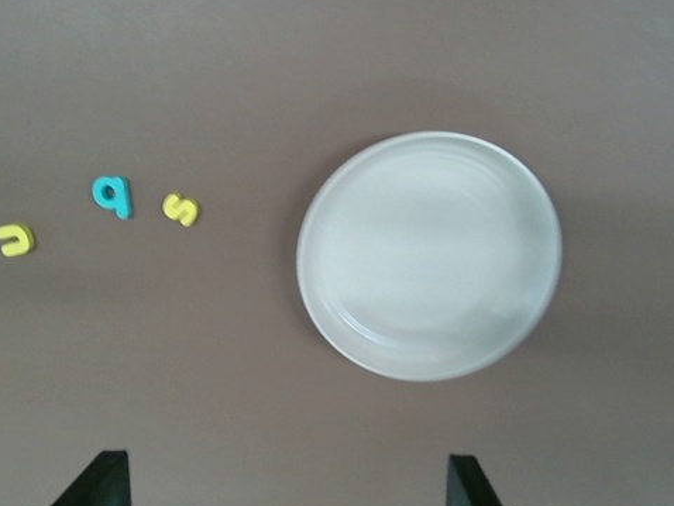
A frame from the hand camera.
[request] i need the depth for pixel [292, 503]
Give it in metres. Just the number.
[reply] 0.516
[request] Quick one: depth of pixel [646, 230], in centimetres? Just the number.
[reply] 43.3
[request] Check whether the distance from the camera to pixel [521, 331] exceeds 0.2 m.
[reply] yes
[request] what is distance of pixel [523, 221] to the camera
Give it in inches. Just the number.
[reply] 16.5
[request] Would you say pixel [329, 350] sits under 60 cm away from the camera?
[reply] yes
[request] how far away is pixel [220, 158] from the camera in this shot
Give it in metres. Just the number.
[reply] 0.413
